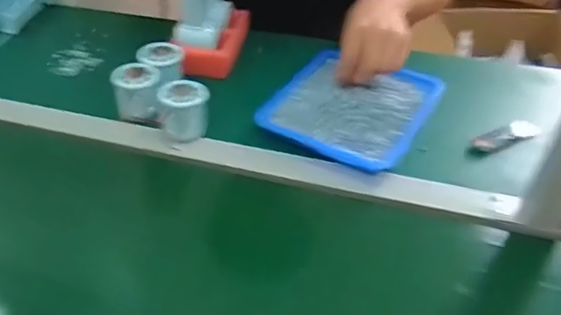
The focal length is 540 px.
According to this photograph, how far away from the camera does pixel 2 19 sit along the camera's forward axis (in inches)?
33.38

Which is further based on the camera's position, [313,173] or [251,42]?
[251,42]

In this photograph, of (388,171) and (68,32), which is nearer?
(388,171)

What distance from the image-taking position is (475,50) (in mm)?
1706

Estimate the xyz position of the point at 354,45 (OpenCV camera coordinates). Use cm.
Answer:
(9.0, -14.3, 70.7)

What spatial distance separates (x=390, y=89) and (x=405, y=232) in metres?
0.418

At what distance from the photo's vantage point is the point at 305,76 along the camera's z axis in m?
0.759

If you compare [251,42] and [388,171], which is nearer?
[388,171]

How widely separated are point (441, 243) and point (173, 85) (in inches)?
24.42

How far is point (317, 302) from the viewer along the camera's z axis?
116.7cm

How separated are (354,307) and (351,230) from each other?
0.527 feet

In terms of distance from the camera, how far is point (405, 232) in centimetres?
107.5

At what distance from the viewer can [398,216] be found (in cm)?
107.9

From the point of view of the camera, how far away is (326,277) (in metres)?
1.152

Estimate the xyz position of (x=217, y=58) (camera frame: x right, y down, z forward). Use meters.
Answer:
(-0.093, -0.142, 0.758)

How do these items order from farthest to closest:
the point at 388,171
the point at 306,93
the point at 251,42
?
1. the point at 251,42
2. the point at 306,93
3. the point at 388,171

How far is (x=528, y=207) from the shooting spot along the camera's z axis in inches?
23.30

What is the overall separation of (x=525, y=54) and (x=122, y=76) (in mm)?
1312

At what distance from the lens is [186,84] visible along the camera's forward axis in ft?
2.194

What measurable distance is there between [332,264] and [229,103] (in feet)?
1.752

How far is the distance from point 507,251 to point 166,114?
0.417m

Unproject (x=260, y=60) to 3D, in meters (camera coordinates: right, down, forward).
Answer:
(-0.034, -0.149, 0.827)

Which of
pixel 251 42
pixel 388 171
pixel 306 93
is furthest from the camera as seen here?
pixel 251 42
